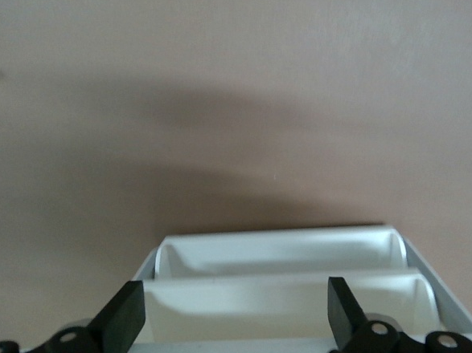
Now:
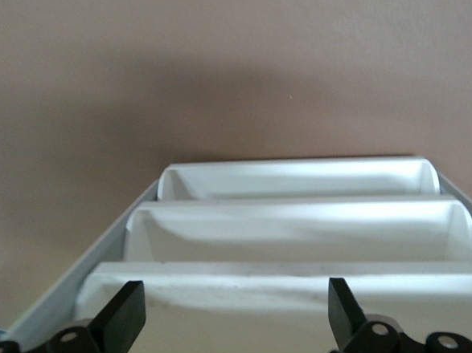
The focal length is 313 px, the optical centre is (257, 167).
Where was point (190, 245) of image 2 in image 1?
[188, 320]
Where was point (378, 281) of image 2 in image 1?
out of view
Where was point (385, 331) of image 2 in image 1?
on the gripper
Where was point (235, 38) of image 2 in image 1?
[225, 129]
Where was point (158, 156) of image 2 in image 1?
[153, 229]
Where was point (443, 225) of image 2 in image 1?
[411, 295]
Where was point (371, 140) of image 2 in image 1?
[347, 212]
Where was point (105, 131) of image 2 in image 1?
[104, 207]
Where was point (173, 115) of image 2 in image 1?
[168, 193]
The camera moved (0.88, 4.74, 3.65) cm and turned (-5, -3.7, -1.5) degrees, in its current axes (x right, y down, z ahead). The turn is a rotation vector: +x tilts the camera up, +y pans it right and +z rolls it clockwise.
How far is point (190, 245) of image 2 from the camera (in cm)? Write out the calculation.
Same point in image 1: (188, 320)
Lens distortion: small
Without the rotation = (188, 320) rotated by (5, 3.7, 1.5) degrees = (208, 284)
Shift in y = 284 - 245 = 39 px
Pixels from centre = 284 - 167 = 117 px
Depth = (focal length * move down - pixels from centre * move ahead) / shift = (313 * 4.74 - 117 * 3.65) / 39 = (1483.62 - 427.05) / 39 = 1056.57 / 39 = 27.1 cm
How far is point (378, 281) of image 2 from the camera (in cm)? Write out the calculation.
Same point in image 1: out of view, so can't triangulate
Estimated depth ~ 17.3 cm
